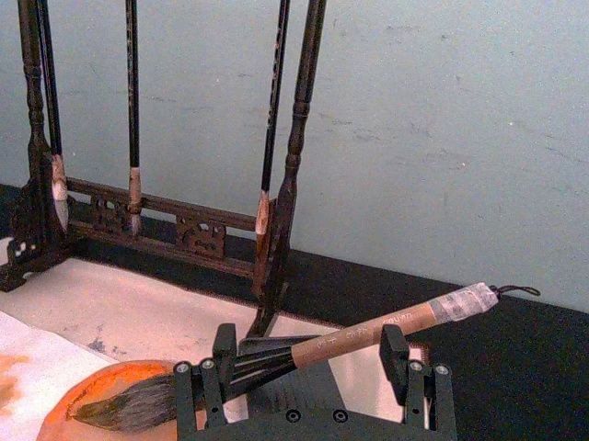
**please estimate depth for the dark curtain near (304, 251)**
no dark curtain visible

